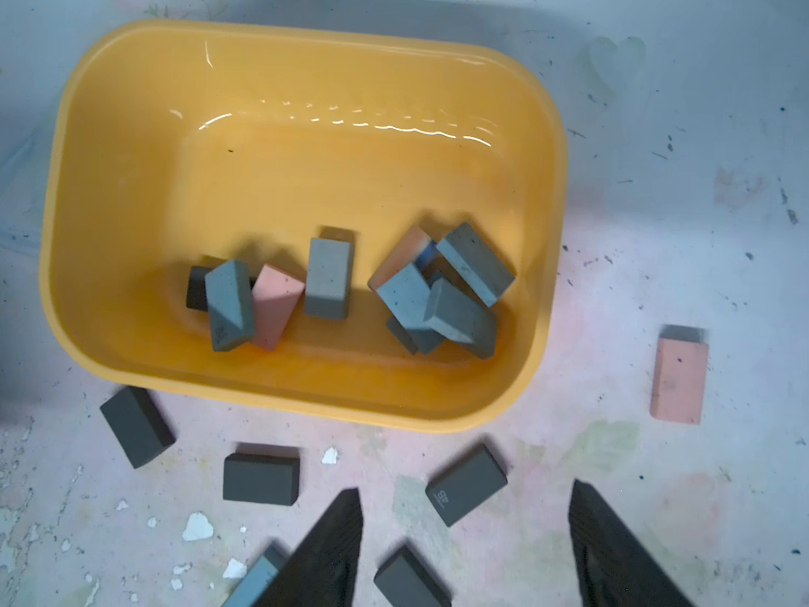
Across the image, toward the grey eraser near <328, 276>, which way does the pink eraser near <679, 377> need to go? Left or right?
Answer:
left
Which horizontal direction does the pink eraser near <679, 377> take toward the blue eraser near <230, 304> in this image, right or left?
Answer:
left
Horizontal position check: is the dark eraser near <131, 413> right or left of the grey eraser near <328, 276> in the image?
Answer:
left
To bring the blue eraser near <230, 304> over to the dark eraser near <131, 413>, does the robot need to move it down or up in the image?
Answer:
down
In the displayed image, does the dark eraser near <131, 413> lie down or up relative to the grey eraser near <328, 276>?
Answer:
down
